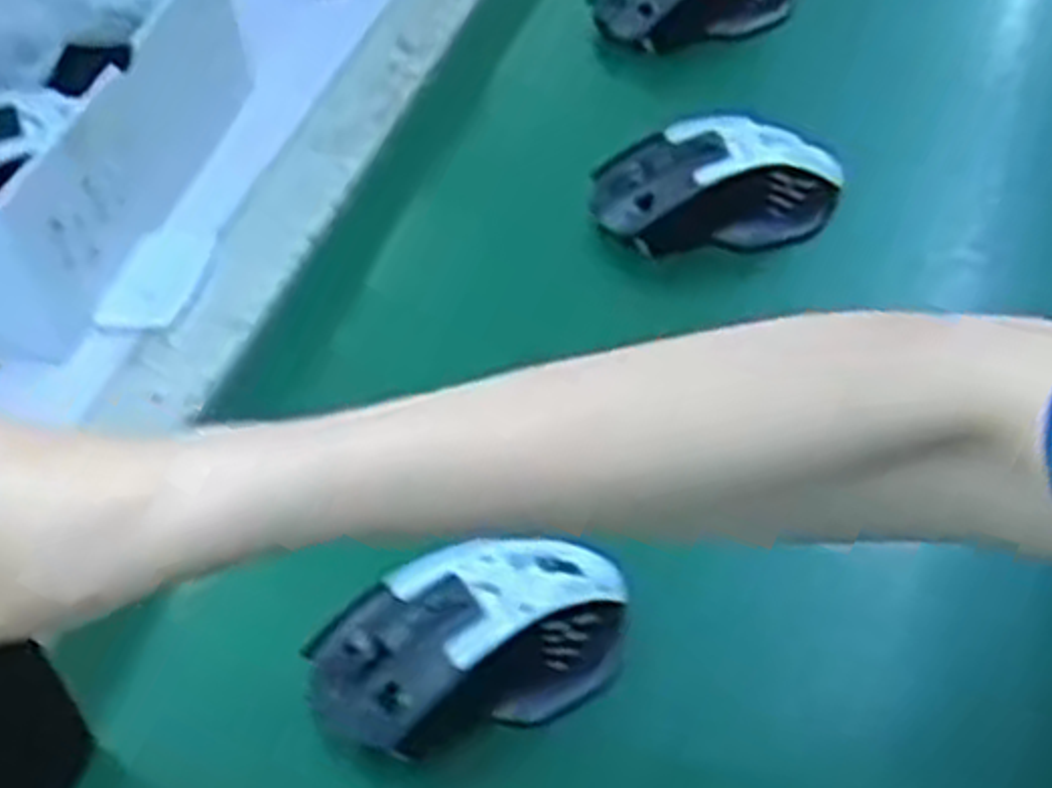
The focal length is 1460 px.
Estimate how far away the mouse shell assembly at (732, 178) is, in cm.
65.4
